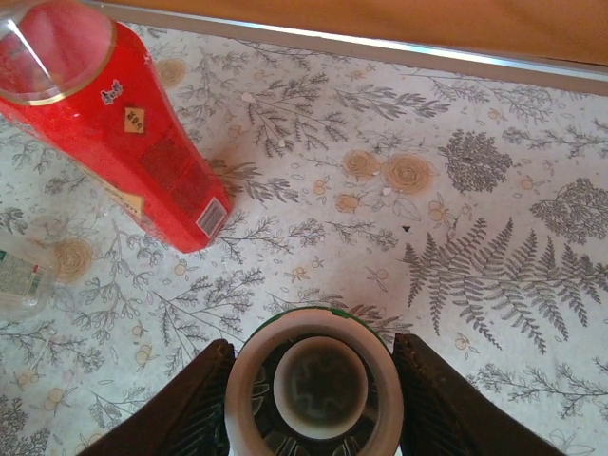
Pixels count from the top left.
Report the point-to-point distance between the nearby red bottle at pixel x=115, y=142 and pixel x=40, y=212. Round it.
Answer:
21 centimeters
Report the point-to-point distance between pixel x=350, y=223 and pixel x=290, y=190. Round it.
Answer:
6 centimeters
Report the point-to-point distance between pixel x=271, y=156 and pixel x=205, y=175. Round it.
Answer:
9 centimeters
